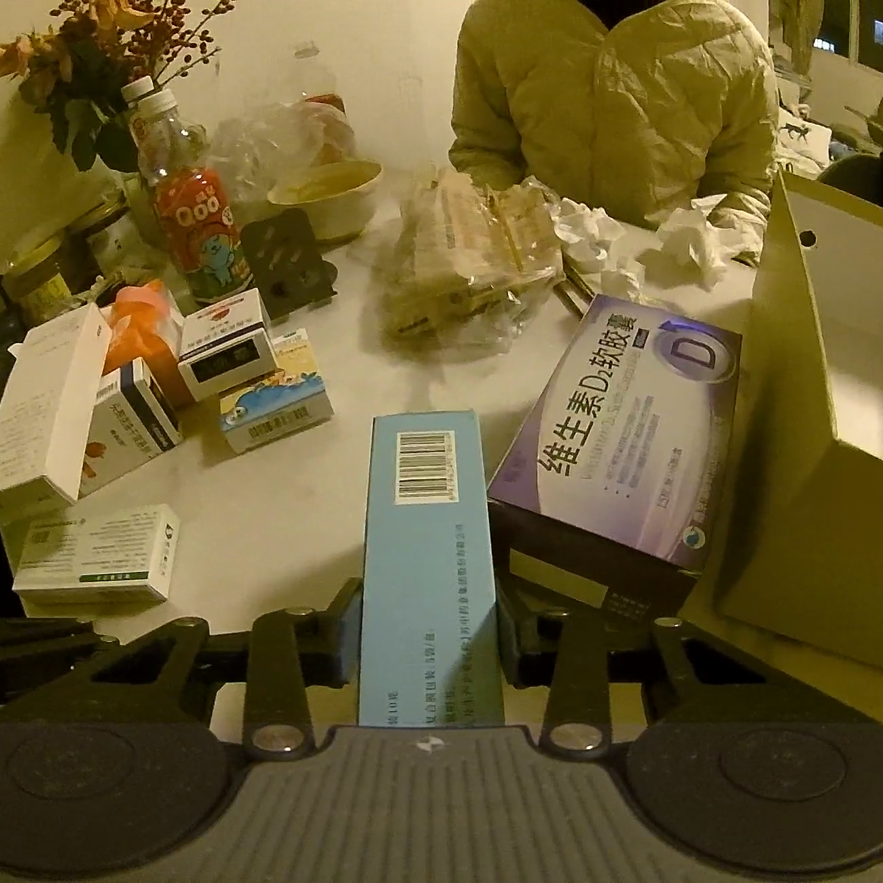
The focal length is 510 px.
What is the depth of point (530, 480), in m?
0.18
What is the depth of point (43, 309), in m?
0.42
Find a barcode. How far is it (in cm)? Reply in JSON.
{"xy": [426, 466], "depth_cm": 14.0}
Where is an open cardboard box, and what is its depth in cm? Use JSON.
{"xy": [831, 517], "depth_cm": 12.4}
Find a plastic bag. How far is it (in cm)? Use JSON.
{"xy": [471, 262], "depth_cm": 33.3}
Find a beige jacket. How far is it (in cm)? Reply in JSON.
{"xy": [613, 109], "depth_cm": 46.4}
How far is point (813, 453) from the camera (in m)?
0.12
